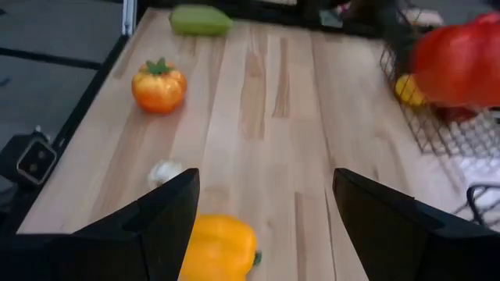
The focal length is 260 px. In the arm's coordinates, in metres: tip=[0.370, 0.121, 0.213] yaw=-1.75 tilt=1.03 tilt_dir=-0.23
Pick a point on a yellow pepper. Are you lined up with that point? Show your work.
Yellow pepper: at (223, 254)
Going straight down, the gripper lands at: (247, 264)
Gap right in the picture: about -0.021 m
Gap up in the picture: about 0.006 m
Picture right, in the arm's axes = (cos(yaw), sin(yaw)) = (cos(-1.75), sin(-1.75)) = (-0.178, -0.984)
Picture up, in the arm's axes = (-sin(yaw), cos(yaw)) = (0.984, -0.178)
Move = gap right * picture right + gap up * picture up = -0.021 * (-0.178, -0.984) + 0.006 * (0.984, -0.178) = (0.010, 0.020) m
New position = tip + move = (0.370, 0.121) + (0.010, 0.020) = (0.380, 0.141) m
Distance to move = sqrt(0.010^2 + 0.020^2) = 0.022 m
Lined up (within 0.02 m)? 0.022 >= 0.02, so no
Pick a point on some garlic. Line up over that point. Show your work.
Garlic: at (167, 168)
Going straight down, the gripper lands at: (247, 264)
Gap right in the picture: about -0.093 m
Gap up in the picture: about 0.103 m
Picture right, in the arm's axes = (cos(yaw), sin(yaw)) = (cos(-1.75), sin(-1.75)) = (-0.178, -0.984)
Picture up, in the arm's axes = (-sin(yaw), cos(yaw)) = (0.984, -0.178)
Move = gap right * picture right + gap up * picture up = -0.093 * (-0.178, -0.984) + 0.103 * (0.984, -0.178) = (0.118, 0.073) m
New position = tip + move = (0.370, 0.121) + (0.118, 0.073) = (0.488, 0.194) m
Distance to move = sqrt(0.118^2 + 0.073^2) = 0.139 m
Already lined up (within 0.02 m)? 0.139 >= 0.02, so no
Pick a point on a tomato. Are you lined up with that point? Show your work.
Tomato: at (158, 81)
Going straight down, the gripper lands at: (247, 264)
Gap right in the picture: about -0.127 m
Gap up in the picture: about 0.231 m
Picture right, in the arm's axes = (cos(yaw), sin(yaw)) = (cos(-1.75), sin(-1.75)) = (-0.178, -0.984)
Picture up, in the arm's axes = (-sin(yaw), cos(yaw)) = (0.984, -0.178)
Move = gap right * picture right + gap up * picture up = -0.127 * (-0.178, -0.984) + 0.231 * (0.984, -0.178) = (0.250, 0.084) m
New position = tip + move = (0.370, 0.121) + (0.250, 0.084) = (0.620, 0.205) m
Distance to move = sqrt(0.250^2 + 0.084^2) = 0.264 m
Lined up (within 0.02 m)? 0.264 >= 0.02, so no
